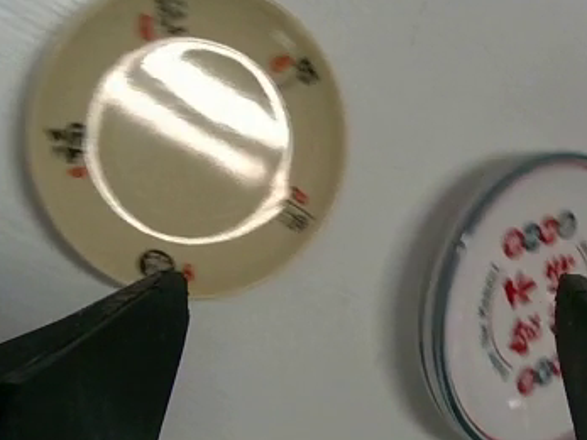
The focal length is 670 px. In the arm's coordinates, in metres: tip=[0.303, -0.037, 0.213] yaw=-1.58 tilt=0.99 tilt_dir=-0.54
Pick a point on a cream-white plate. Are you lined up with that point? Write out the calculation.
Cream-white plate: at (185, 117)
Going straight down, the gripper lands at: (126, 222)
Gap right in the image ≈ 0.029 m
Gap up in the image ≈ 0.049 m
Image right, in the arm's axes = (cos(yaw), sin(yaw)) = (cos(-1.58), sin(-1.58)) = (-0.009, -1.000)
Image up, in the arm's axes = (-sin(yaw), cos(yaw)) = (1.000, -0.009)
Move = gap right × image right + gap up × image up = 0.029 × (-0.009, -1.000) + 0.049 × (1.000, -0.009) = (0.049, -0.029) m
Target = tip + move = (0.303, -0.037) + (0.049, -0.029) = (0.352, -0.066) m
Distance to move = √(0.049² + (-0.029)²) = 0.057 m
Lined up (within 0.02 m)? 0.057 ≥ 0.02, so no
